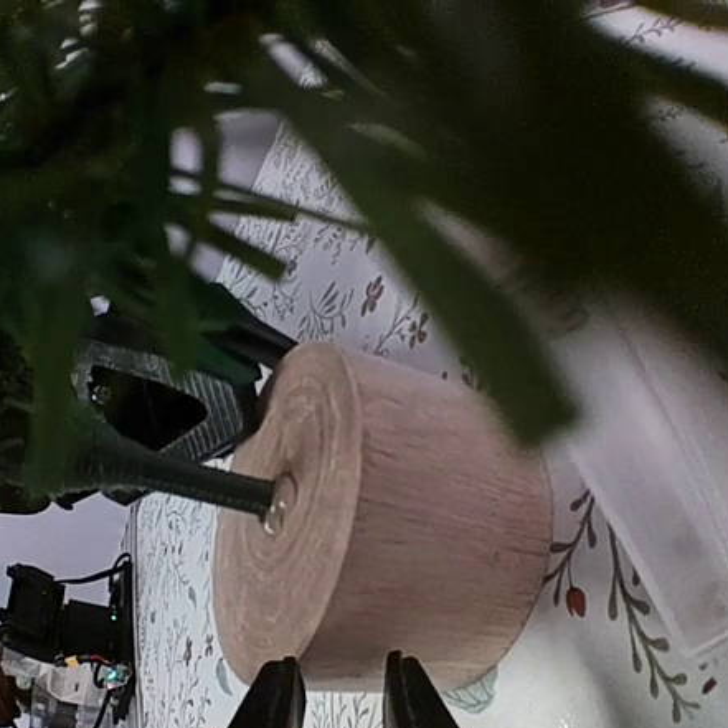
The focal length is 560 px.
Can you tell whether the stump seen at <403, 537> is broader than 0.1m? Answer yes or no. no
